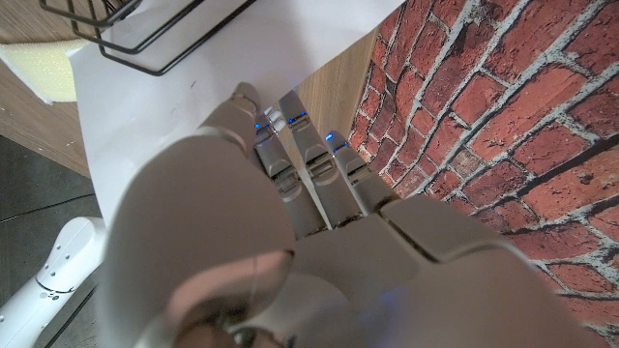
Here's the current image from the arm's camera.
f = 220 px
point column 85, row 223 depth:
37.2 centimeters.
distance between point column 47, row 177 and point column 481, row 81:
149.5 centimeters.
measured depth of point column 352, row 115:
81.5 centimeters.
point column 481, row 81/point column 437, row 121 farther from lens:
Point column 437, row 121.
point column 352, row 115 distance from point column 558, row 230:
59.1 centimeters.
